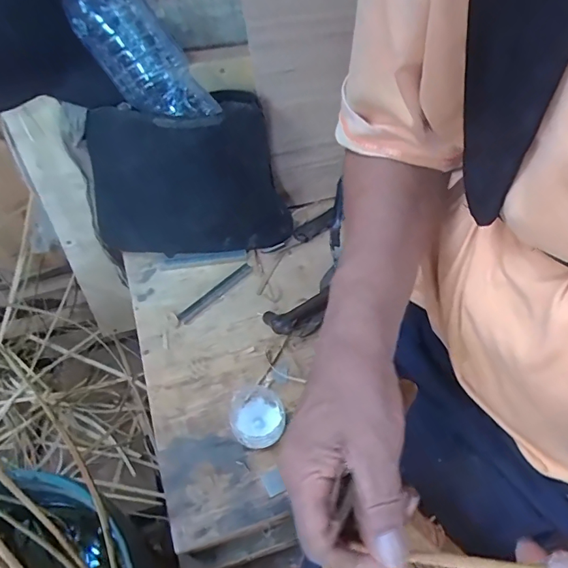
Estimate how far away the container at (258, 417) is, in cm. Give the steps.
Edge pixels: (258, 385), (258, 449)
Actual size ≈ 6.7 cm
Size in pixels = 449 - 385 = 64 px
Focal length ≈ 460 px
Depth = focal length × actual size / size in pixels = 460 × 6.7 / 64 = 48.2 cm
